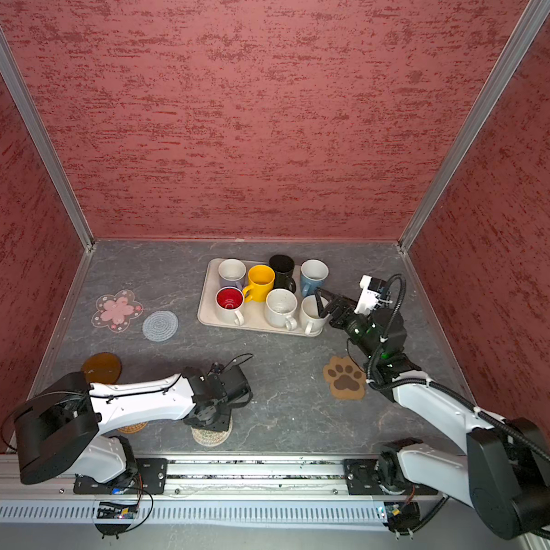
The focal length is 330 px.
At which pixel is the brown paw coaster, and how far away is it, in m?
(345, 378), 0.898 m
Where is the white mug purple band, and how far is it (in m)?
(231, 272), 1.095 m
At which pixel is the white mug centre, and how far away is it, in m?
(280, 305), 1.026 m
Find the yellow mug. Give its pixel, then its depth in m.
(261, 277), 1.056 m
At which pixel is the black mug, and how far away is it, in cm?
(282, 265), 105.4 cm
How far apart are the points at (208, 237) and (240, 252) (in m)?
0.149
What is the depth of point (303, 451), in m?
0.798
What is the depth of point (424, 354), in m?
0.957
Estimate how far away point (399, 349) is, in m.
0.660
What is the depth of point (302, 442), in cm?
81.2
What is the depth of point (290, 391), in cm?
89.2
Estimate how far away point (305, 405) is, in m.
0.865
